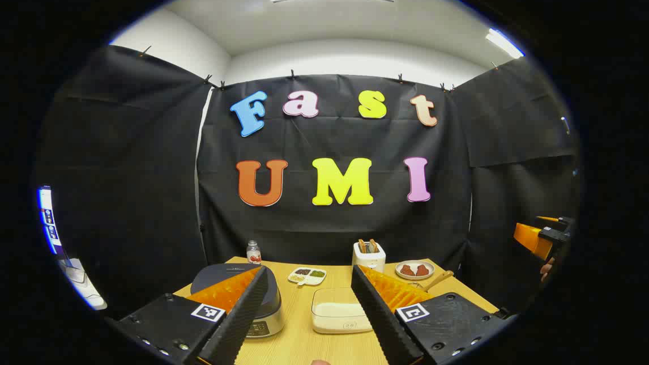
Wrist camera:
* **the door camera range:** Can't see any door
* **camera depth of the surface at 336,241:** 0.921 m
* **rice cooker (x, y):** 270,305
